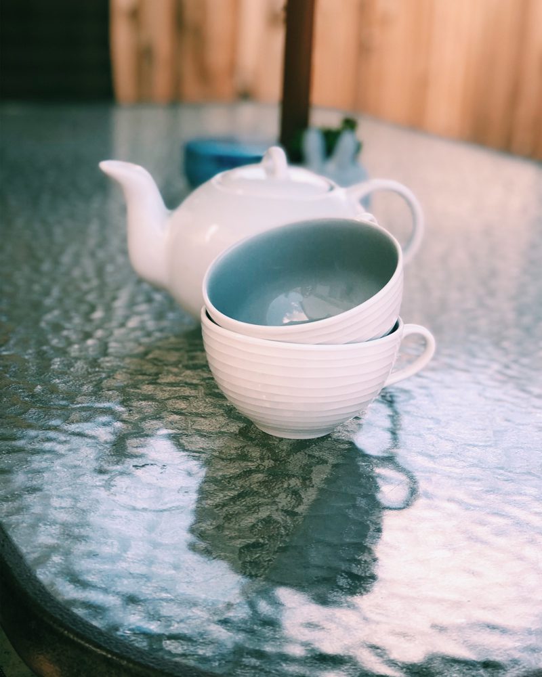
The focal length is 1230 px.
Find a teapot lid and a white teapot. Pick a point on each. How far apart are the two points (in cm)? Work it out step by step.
Teapot lid: at (274, 179), depth ≈ 88.5 cm
White teapot: at (232, 216), depth ≈ 87.5 cm
Offset across the image ≈ 4.0 cm
Depth offset = 88.5 − 87.5 = 1.0 cm
Total distance = √(offset across the image² + depth offset²) = √(4.0² + 1.0²) = 4.1 cm
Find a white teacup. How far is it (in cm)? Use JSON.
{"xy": [305, 376], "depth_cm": 69.2}
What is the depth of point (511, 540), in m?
0.686
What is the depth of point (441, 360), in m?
0.943
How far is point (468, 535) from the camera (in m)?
0.688
